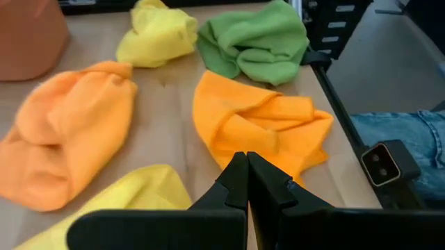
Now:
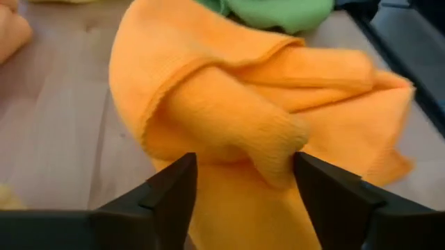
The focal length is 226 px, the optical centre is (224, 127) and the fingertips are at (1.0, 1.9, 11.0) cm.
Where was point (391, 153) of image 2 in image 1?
[319, 150]
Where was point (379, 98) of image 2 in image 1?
[316, 124]
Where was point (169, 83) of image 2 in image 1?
[219, 124]
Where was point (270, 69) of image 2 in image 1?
[263, 109]
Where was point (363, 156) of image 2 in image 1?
[303, 153]
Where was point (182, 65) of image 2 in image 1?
[223, 116]
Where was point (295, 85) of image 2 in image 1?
[276, 118]
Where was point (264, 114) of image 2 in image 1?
[260, 134]
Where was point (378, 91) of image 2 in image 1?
[315, 120]
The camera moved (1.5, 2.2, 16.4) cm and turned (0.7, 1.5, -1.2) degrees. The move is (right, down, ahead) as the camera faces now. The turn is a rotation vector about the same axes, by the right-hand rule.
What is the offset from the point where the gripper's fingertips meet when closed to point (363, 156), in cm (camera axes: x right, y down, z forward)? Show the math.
Match in image 1: (303, 153)
Lens distortion: small
Without the rotation = (303, 153) rotated by (-0.7, -1.5, 1.2) degrees = (296, 157)
Shift in x = 296 − 363 = -67 px
Pixels from centre = 296 − 224 = 72 px
Depth = (focal length × move right − pixels from centre × move ahead) ÷ shift = (226 × 1.5 − 72 × 16.4) ÷ (-67) = (339 − 1180.8) ÷ (-67) = -841.8 ÷ (-67) = 12.6 cm
Right of the camera ≈ 7.9 cm
Down from the camera ≈ 1.6 cm
Offset = (right, down, depth) − fingertips = (7.9, 1.6, 12.6) − (1.0, 1.9, 11.0) = (6.9, -0.3, 1.6) cm
Between the fingers? no
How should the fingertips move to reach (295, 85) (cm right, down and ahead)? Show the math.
Match in image 1: (276, 118)
Lens distortion: small
Without the rotation = (276, 118) rotated by (-0.7, -1.5, 1.2) degrees = (270, 122)
Shift in y = 122 − 85 = 37 px
Pixels from centre = 122 − 127 = -5 px
Depth = (focal length × move down − pixels from centre × move ahead) ÷ shift = (226 × 2.2 − (-5) × 16.4) ÷ 37 = (497.2 − (-82)) ÷ 37 = 579.2 ÷ 37 = 15.7 cm
Right of the camera = (x − centre x) × depth ÷ focal length = (295 − 224) × 15.7 ÷ 226 = 4.9 cm
Down from the camera = (y − centre y) × depth ÷ focal length = (85 − 127) × 15.7 ÷ 226 = -2.9 cm
Offset = (right, down, depth) − fingertips = (4.9, -2.9, 15.7) − (1.0, 1.9, 11.0) = (3.9, -4.8, 4.7) cm
Between the fingers? no
